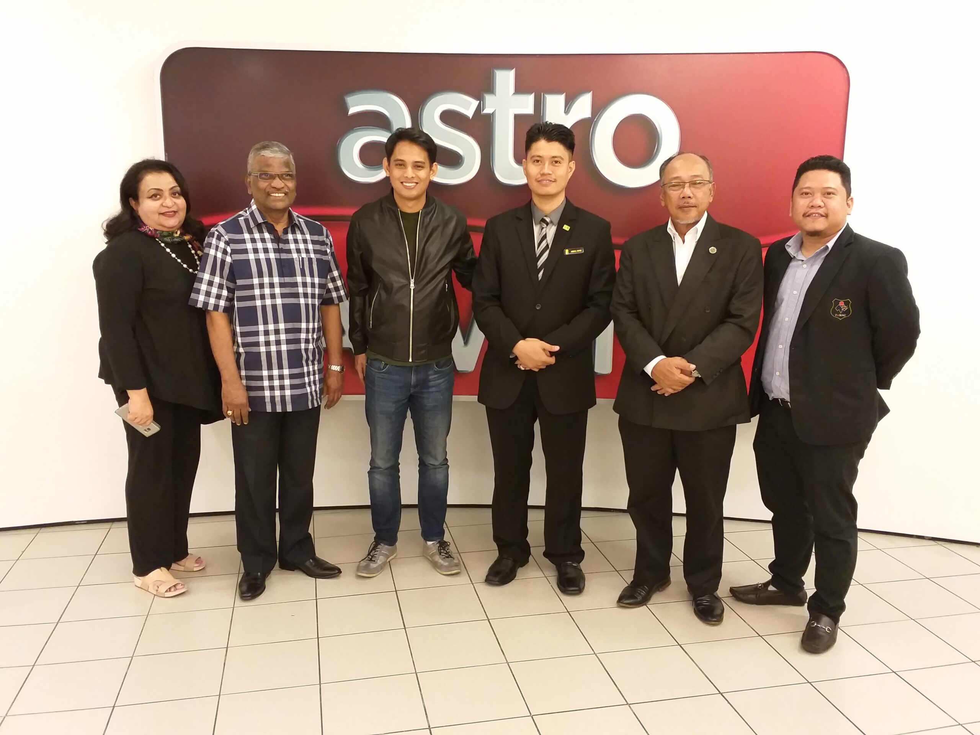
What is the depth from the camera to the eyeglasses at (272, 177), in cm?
263.5
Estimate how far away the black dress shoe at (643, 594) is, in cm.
284.4
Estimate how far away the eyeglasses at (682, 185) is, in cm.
241.2
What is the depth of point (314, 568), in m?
2.941
